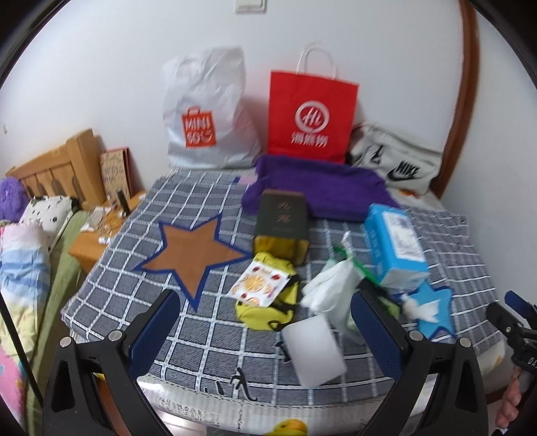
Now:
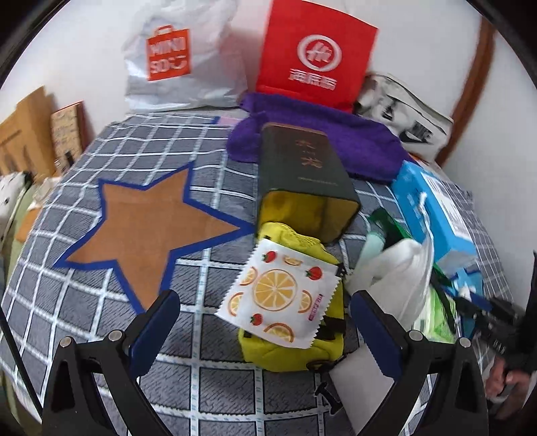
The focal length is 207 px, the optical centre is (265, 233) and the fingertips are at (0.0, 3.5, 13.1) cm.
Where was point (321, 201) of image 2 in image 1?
[292, 241]
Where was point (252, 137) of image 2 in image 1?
[255, 199]
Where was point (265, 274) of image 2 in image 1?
[252, 277]
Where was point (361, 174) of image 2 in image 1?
[336, 218]
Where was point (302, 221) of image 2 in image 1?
[280, 251]
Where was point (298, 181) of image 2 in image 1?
[273, 230]
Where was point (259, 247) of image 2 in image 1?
[252, 264]
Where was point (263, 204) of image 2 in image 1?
[255, 242]
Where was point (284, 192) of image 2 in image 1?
[264, 236]
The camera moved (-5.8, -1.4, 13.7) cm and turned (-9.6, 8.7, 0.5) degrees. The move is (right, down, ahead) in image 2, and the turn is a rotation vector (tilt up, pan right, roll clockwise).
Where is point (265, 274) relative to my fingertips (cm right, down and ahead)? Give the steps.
Same point in image 1: (252, 277)
Lens distortion: small
Corrected for the turn = (252, 277) rotated by (9.6, -8.7, -0.5) degrees = (221, 242)
Disparity in x = 221 - 265 = -44 px
Pixels from centre = 221 - 265 = -44 px
Depth = (focal length * move right - pixels from centre * move ahead) / disparity = (207 * (-5.8) - (-44) * 13.7) / (-44) = (-1200.6 - (-602.8)) / (-44) = -597.8 / (-44) = 13.6 cm
Right of the camera = (x - centre x) * depth / focal length = (265 - 265) * 13.6 / 207 = 0.0 cm
Down from the camera = (y - centre y) * depth / focal length = (274 - 233) * 13.6 / 207 = 2.7 cm
Offset = (right, down, depth) - fingertips = (0.0, 2.7, 13.6) - (0.0, 3.5, 13.1) = (0.0, -0.8, 0.5) cm
If I closed now, would that point be between the fingertips? maybe
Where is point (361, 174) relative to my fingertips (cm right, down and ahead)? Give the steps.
Same point in image 1: (336, 218)
Lens distortion: too large to triangulate
Depth by eye ~ 26.6 cm
Right of the camera ~ 13.9 cm
Down from the camera ~ -8.4 cm
Offset = (right, down, depth) - fingertips = (13.9, -8.4, 26.6) - (0.0, 3.5, 13.1) = (13.9, -11.9, 13.5) cm
If I closed now, would that point be between the fingertips? no
